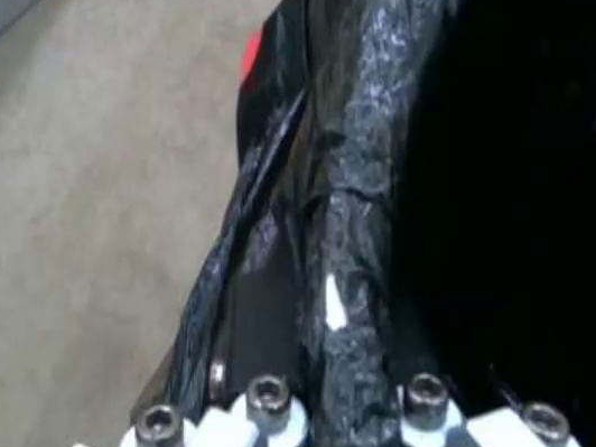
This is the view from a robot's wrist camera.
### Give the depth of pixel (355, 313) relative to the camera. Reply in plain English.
The estimated depth of pixel (355, 313) from the camera is 0.098 m.

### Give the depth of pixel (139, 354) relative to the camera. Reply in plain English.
The estimated depth of pixel (139, 354) from the camera is 0.459 m.

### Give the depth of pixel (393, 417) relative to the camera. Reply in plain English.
The estimated depth of pixel (393, 417) from the camera is 0.094 m.

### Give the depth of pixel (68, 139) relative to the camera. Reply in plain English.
The estimated depth of pixel (68, 139) from the camera is 0.560 m.

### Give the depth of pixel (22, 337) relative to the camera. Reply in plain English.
The estimated depth of pixel (22, 337) from the camera is 0.454 m.

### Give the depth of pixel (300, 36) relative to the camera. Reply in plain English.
The estimated depth of pixel (300, 36) from the camera is 0.168 m.

